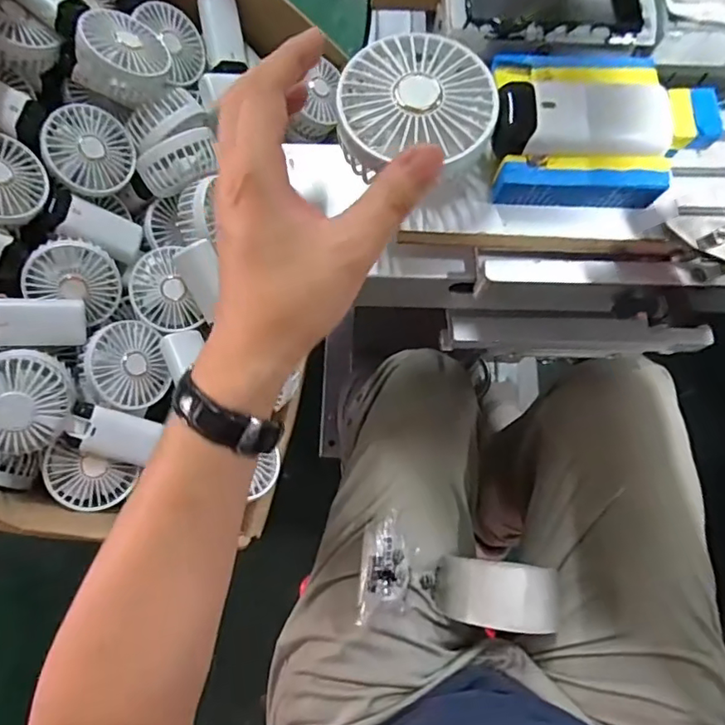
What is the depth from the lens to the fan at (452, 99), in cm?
31.6
